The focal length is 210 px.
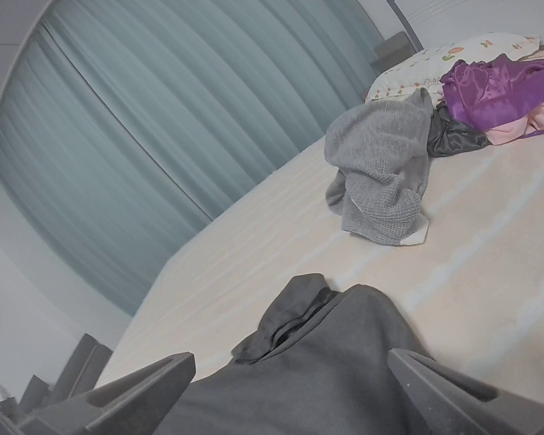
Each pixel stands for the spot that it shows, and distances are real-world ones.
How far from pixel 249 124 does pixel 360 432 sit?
4.735 feet

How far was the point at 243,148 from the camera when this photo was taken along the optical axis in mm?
1369

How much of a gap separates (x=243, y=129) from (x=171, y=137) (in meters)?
0.487

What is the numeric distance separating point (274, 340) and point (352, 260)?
12.7cm

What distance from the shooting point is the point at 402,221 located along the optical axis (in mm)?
184

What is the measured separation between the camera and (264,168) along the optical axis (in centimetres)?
142.2

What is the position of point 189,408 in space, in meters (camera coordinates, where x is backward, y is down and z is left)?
(-0.188, 0.230, 0.108)

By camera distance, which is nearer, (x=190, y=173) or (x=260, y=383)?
(x=260, y=383)

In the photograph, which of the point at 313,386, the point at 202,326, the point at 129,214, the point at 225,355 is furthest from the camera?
the point at 129,214

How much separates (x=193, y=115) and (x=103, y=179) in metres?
0.887

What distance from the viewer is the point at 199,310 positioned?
1.341 ft

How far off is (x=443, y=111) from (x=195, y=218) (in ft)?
5.078

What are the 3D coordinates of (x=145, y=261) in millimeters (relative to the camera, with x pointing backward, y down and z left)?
(-1725, 359, 1146)

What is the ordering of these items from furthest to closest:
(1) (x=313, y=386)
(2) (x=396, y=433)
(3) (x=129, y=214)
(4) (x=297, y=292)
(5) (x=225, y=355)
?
(3) (x=129, y=214) > (5) (x=225, y=355) > (4) (x=297, y=292) > (1) (x=313, y=386) > (2) (x=396, y=433)

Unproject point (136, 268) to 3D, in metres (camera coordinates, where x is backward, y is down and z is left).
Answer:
(-1.768, 0.443, 1.286)

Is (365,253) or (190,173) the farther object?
(190,173)

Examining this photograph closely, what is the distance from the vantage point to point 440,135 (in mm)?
265

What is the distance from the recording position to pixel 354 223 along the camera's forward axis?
0.239 metres

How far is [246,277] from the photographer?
15.13 inches

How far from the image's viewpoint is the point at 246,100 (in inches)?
49.59

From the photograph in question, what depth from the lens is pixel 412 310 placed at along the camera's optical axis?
0.141m

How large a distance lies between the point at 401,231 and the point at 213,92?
1404 millimetres

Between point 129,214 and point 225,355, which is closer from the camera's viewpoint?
point 225,355
